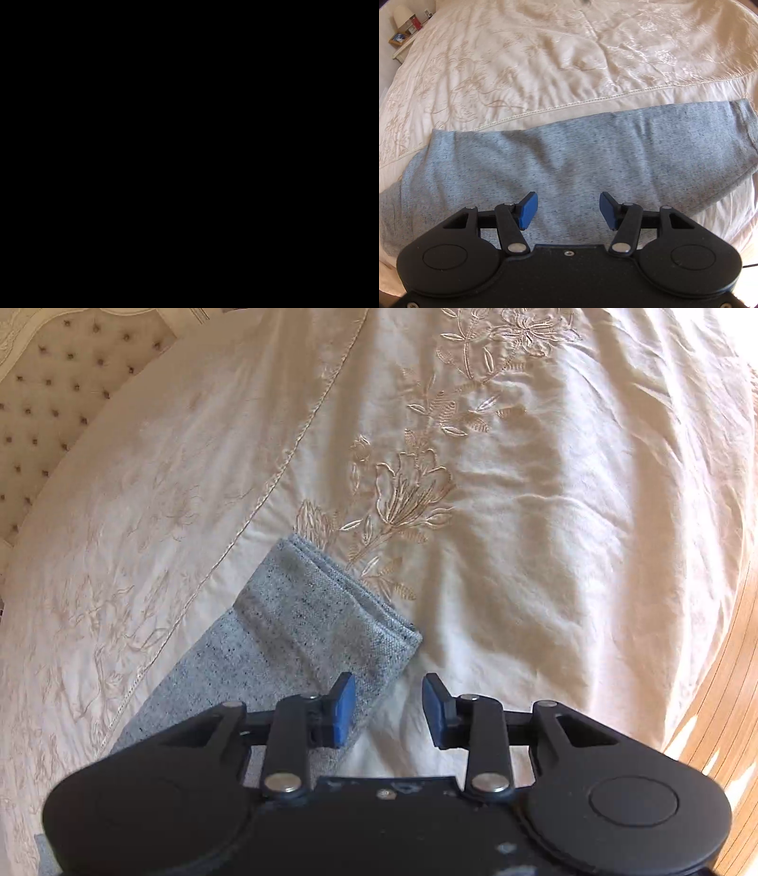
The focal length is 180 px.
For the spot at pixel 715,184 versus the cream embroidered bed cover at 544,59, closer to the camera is the spot at pixel 715,184.
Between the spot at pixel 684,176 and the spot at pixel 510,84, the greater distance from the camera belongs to the spot at pixel 510,84.
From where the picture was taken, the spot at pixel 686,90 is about 248 millimeters away.
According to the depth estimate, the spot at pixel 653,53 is 288 millimeters from the camera.
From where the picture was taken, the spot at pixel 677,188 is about 205 millimeters away.
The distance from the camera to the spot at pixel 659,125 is 230 millimeters.
